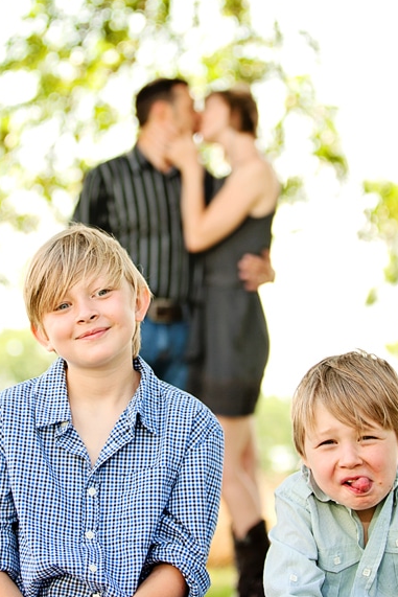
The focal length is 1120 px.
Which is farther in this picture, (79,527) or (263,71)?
(263,71)

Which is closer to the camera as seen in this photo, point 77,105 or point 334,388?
point 334,388

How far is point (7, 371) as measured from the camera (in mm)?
43598

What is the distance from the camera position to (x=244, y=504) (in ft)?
15.3

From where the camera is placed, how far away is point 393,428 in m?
2.51

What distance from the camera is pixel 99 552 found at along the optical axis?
8.53ft

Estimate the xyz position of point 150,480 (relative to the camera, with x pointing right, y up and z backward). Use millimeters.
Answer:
(-114, -426, -2656)

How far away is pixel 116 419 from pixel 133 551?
0.33 metres

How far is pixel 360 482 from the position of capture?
8.08 feet

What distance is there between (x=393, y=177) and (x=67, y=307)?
823 centimetres

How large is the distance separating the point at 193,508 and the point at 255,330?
2.07 metres

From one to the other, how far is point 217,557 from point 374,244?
384 cm

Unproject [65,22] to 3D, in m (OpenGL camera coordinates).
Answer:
(-0.91, 1.88, -7.52)

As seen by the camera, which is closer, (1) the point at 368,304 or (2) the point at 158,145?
(2) the point at 158,145

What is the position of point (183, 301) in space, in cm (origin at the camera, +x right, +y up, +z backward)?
(-6, -1, -463)

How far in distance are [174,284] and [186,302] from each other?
0.09 metres

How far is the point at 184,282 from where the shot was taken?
15.3ft

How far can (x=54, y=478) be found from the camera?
8.81ft

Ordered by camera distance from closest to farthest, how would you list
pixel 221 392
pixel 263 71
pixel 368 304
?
1. pixel 221 392
2. pixel 263 71
3. pixel 368 304

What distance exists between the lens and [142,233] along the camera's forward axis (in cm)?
467

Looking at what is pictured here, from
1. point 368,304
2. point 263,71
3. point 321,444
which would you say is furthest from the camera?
point 368,304

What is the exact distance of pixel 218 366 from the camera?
4.59m

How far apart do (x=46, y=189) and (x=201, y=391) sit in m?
4.28
